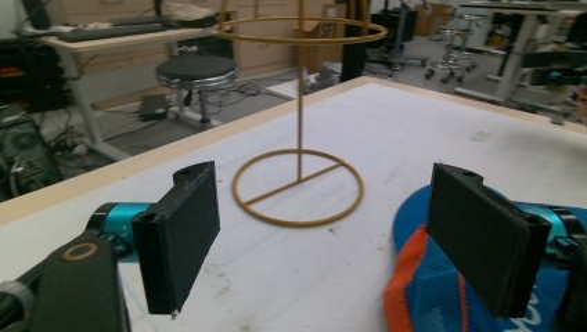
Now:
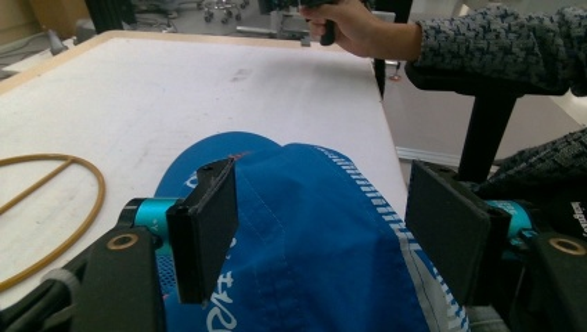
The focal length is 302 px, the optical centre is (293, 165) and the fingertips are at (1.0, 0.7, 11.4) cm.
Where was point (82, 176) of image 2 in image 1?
[348, 176]
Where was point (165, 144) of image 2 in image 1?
[408, 174]
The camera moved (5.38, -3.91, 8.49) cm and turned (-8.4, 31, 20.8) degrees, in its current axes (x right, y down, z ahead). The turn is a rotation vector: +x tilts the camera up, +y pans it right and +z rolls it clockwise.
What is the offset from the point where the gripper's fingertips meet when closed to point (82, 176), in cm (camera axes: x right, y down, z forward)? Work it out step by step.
Match in image 1: (348, 176)
Lens distortion: small
Without the rotation = (348, 176) rotated by (8.4, -31, -20.8) degrees = (174, 141)
Disparity in x = 174 - 82 = 92 px
Pixels from centre = 174 - 293 = -119 px
Depth = (focal length * move right - pixels from centre * move ahead) / disparity = (302 * 5.38 - (-119) * 8.49) / 92 = (1624.76 - (-1010.31)) / 92 = 2635.07 / 92 = 28.6 cm
Right of the camera ~ -20.3 cm
Down from the camera ~ 1.0 cm
From the fingertips = (right, down, depth) - fingertips = (-20.3, 1.0, 28.6) - (1.0, 0.7, 11.4) = (-21.3, 0.3, 17.2) cm
Between the fingers? no
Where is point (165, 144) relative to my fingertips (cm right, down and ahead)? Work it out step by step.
Match in image 1: (408, 174)
Lens distortion: small
Without the rotation = (408, 174) rotated by (8.4, -31, -20.8) degrees = (230, 119)
Disparity in x = 230 - 165 = 65 px
Pixels from centre = 230 - 293 = -63 px
Depth = (focal length * move right - pixels from centre * move ahead) / disparity = (302 * 5.38 - (-63) * 8.49) / 65 = (1624.76 - (-534.87)) / 65 = 2159.63 / 65 = 33.2 cm
Right of the camera ~ -14.2 cm
Down from the camera ~ -2.4 cm
From the fingertips = (right, down, depth) - fingertips = (-14.2, -2.4, 33.2) - (1.0, 0.7, 11.4) = (-15.2, -3.1, 21.8) cm
Between the fingers? no
